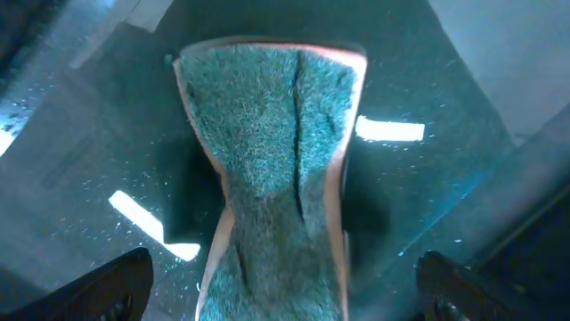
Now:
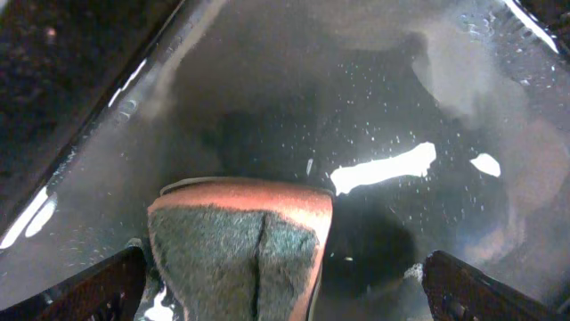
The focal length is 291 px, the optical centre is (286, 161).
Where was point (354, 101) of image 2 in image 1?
out of view
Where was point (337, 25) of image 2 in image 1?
out of view
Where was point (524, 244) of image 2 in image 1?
[548, 122]
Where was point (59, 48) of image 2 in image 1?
out of view
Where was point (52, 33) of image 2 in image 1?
out of view
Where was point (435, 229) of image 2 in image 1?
[463, 99]
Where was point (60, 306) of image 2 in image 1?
on the gripper
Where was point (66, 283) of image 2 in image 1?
on the gripper
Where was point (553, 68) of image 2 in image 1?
out of view
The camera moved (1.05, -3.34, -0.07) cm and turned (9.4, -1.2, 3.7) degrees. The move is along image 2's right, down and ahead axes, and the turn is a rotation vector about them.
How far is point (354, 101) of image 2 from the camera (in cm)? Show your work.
Match in image 1: out of view, so can't triangulate
Depth by eye ≈ 9.8 cm
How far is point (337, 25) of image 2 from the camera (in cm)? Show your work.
Match in image 1: out of view, so can't triangulate
Depth by eye ≈ 9.5 cm
